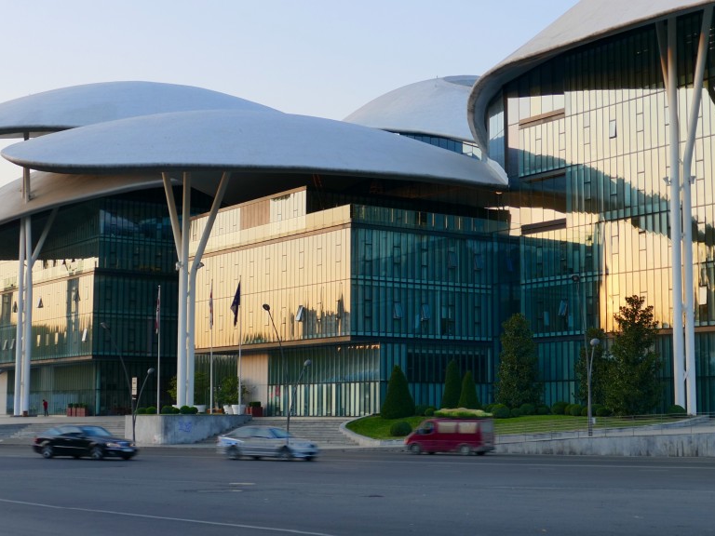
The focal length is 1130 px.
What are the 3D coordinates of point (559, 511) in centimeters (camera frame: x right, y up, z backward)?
(334, -401, -1863)

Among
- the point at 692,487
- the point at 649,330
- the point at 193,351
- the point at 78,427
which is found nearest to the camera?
the point at 692,487

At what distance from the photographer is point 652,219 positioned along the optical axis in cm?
6541

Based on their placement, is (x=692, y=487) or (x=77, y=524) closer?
(x=77, y=524)

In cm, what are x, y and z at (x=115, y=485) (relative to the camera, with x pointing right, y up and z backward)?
(-552, -497, -2608)

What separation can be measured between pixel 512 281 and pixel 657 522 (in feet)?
201

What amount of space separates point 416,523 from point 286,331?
59.6 metres

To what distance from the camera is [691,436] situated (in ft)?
149

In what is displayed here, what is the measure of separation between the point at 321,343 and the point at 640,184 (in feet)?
74.7

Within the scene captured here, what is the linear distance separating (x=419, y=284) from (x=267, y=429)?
107 ft

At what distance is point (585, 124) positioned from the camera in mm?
69302

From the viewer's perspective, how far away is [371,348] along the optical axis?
73.5 metres

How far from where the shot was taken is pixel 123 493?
23.3m

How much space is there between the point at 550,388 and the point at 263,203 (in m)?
23.8

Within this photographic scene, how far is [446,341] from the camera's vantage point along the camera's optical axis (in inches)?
2970

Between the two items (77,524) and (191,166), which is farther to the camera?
(191,166)

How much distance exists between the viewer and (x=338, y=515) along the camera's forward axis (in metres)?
18.1

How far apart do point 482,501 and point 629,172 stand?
160ft

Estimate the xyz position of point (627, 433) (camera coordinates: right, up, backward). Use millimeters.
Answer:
(12258, -7517, -51307)

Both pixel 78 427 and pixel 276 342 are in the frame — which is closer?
pixel 78 427

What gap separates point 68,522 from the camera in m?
17.2

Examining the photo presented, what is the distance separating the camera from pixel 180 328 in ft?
235

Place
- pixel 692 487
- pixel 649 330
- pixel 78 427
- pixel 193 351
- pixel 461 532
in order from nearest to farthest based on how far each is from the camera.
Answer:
pixel 461 532 → pixel 692 487 → pixel 78 427 → pixel 649 330 → pixel 193 351
